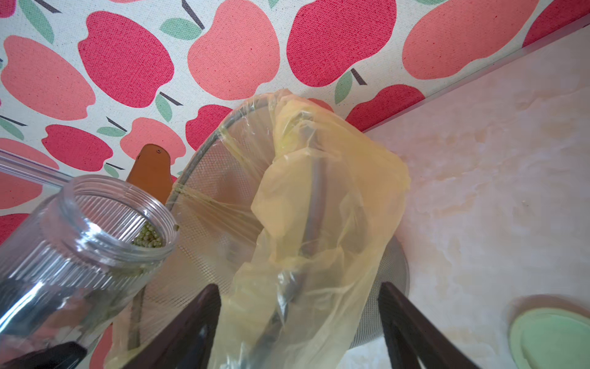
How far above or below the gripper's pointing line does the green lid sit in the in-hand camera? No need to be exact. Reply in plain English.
In the end effector frame, the vertical misalignment between the approach axis and the green lid is 139 millimeters down.

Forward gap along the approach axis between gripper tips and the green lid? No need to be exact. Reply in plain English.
The fingertips would come level with the green lid after a forward move of 54 millimeters.

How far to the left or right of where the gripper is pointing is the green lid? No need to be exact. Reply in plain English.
The side-to-side move that centers the gripper on the green lid is 241 millimeters to the right.

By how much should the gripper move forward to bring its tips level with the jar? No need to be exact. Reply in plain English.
To be level with the jar, the gripper must still advance 12 millimeters.

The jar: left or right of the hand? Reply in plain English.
From the hand's current position, the jar is to the left.

